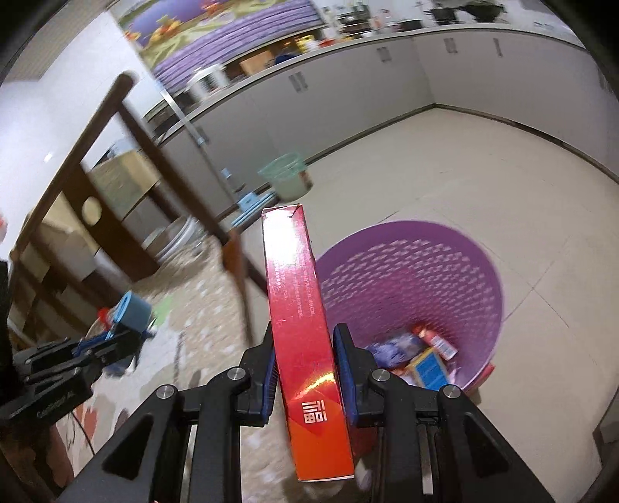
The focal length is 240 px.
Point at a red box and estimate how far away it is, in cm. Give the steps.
Position in the image: (306, 329)
Edges: (274, 349), (331, 339)
Apparent size = √((331 − 274)² + (349 − 339)²) = 58 px
Real size ≈ 2.3 cm
Depth = focal length × real size ÷ apparent size = 240 × 2.3 ÷ 58 = 9.5 cm
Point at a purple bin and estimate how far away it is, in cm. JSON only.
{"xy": [484, 279], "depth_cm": 19.0}
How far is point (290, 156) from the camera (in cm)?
131.8
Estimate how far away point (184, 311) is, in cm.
30.9
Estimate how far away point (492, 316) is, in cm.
16.9
